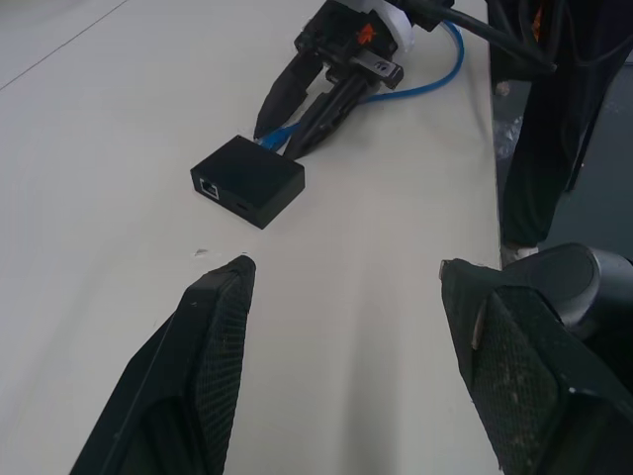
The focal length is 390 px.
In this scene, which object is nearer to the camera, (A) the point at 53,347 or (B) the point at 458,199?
(A) the point at 53,347

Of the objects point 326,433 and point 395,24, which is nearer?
point 326,433

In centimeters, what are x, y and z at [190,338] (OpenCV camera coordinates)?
(-2.1, 1.7, 6.6)

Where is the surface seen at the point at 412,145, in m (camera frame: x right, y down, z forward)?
(0.068, -0.066, 0.277)

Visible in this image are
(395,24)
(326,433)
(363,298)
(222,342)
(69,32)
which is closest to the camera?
(222,342)

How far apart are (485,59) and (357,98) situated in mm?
172

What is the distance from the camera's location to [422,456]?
155 millimetres

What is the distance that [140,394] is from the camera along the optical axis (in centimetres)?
5.9

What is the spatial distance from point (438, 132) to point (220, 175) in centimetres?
16.4

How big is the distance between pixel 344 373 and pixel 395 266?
0.217 feet

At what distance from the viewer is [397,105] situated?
308mm

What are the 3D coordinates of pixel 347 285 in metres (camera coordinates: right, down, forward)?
(0.016, 0.024, 0.204)

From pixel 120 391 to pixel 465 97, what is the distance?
331 mm

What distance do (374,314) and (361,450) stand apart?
6.2cm

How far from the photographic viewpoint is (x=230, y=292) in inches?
3.15

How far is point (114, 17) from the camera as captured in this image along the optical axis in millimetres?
407

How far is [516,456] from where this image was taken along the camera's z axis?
0.212 ft

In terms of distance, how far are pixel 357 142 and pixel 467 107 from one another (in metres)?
0.10

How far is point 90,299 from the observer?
0.20 meters

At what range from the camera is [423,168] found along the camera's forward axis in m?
0.26

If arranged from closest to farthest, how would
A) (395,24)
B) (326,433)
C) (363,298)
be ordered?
(326,433)
(363,298)
(395,24)

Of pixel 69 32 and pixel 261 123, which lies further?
pixel 69 32

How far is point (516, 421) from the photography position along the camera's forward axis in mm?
64
